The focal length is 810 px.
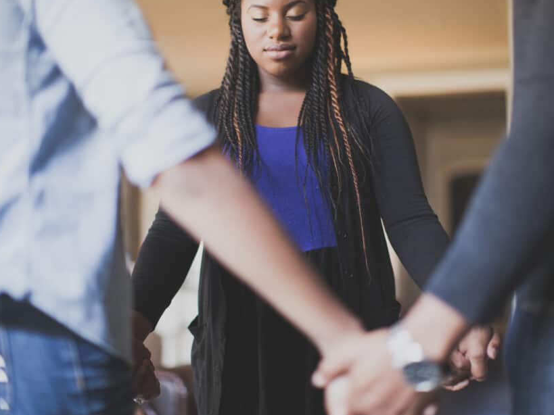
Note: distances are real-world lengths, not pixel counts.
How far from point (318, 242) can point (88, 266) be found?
2.45 feet

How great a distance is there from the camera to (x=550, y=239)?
0.79m

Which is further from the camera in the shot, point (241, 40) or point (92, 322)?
point (241, 40)

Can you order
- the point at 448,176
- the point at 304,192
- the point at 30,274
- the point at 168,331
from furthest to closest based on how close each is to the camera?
1. the point at 448,176
2. the point at 168,331
3. the point at 304,192
4. the point at 30,274

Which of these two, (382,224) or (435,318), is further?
(382,224)

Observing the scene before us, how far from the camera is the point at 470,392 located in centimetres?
641

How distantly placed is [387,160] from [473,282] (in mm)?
671

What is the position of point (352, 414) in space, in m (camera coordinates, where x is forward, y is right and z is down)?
(0.91, 0.08, 0.23)

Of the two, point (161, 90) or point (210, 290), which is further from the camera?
point (210, 290)

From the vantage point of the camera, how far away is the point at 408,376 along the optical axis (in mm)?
881

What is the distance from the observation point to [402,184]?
1.43 meters

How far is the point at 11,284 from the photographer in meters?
0.73

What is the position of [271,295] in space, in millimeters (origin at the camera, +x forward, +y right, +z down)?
(793, -5, 86)

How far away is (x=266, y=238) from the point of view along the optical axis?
2.53ft

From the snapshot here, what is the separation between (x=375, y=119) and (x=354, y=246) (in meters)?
0.24

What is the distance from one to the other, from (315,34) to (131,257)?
6.45m

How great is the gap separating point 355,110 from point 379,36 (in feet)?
19.5

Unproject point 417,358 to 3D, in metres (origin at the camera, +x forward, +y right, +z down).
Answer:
(0.87, 0.15, 0.16)

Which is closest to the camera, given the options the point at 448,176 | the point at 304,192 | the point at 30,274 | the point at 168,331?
the point at 30,274

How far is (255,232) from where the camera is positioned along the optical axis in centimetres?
77

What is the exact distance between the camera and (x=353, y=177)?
1.45 m

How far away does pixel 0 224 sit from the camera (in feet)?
2.43

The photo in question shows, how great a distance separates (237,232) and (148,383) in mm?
701
